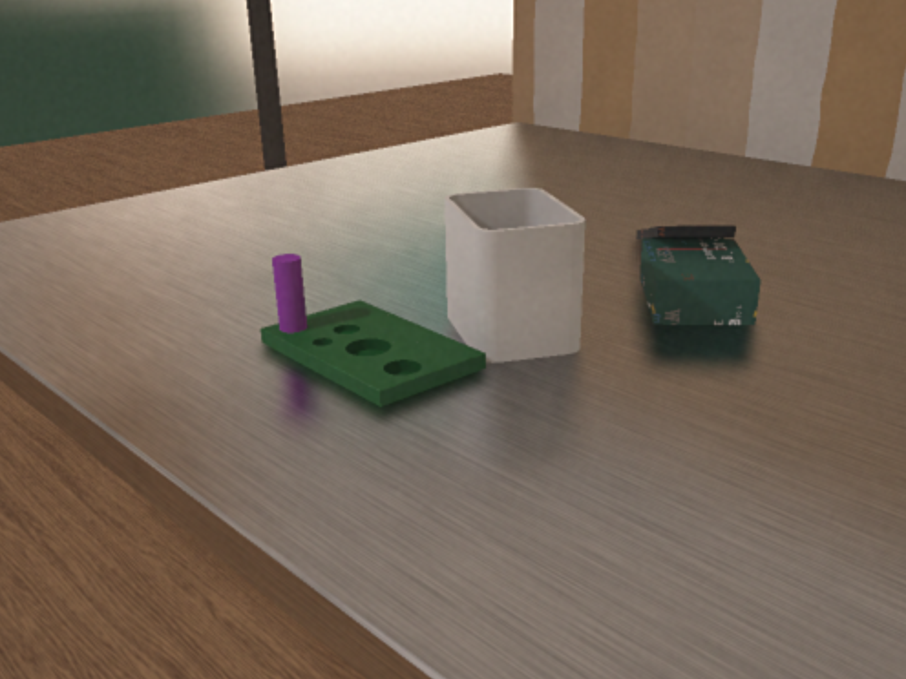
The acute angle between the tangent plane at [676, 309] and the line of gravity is 0 degrees.
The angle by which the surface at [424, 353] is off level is 1 degree.
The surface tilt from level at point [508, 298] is 90 degrees.
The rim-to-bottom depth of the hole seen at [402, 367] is 0.8 centimeters.
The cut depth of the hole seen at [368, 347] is 0.7 centimeters.
